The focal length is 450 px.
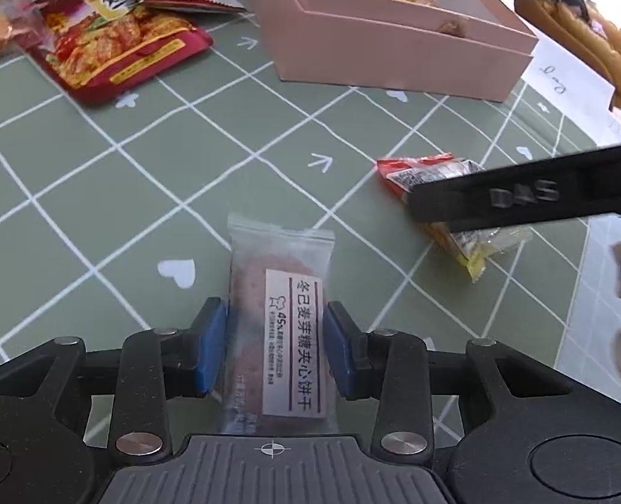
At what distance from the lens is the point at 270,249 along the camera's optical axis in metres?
0.161

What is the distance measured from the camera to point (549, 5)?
151.1 cm

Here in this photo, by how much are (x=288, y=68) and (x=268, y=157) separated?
0.070 meters

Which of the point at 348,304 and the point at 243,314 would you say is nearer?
the point at 243,314

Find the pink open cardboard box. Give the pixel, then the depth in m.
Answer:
(390, 50), 0.260 m

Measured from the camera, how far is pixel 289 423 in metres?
0.132

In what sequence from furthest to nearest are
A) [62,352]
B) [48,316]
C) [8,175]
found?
[8,175] → [48,316] → [62,352]

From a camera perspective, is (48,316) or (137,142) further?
(137,142)

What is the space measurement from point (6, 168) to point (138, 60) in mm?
98

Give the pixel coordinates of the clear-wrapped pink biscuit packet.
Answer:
(279, 331)

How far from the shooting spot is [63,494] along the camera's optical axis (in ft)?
0.154

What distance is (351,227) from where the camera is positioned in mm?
212

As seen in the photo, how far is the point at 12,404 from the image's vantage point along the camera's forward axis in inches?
2.44

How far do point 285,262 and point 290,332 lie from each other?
27 millimetres

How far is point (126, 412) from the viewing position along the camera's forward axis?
0.069 meters

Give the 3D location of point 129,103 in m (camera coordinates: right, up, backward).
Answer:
(-0.094, 0.077, -0.212)

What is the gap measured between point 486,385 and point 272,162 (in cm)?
16.6

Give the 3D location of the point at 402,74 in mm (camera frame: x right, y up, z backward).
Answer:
(64, 117, -281)

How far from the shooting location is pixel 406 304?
199 millimetres
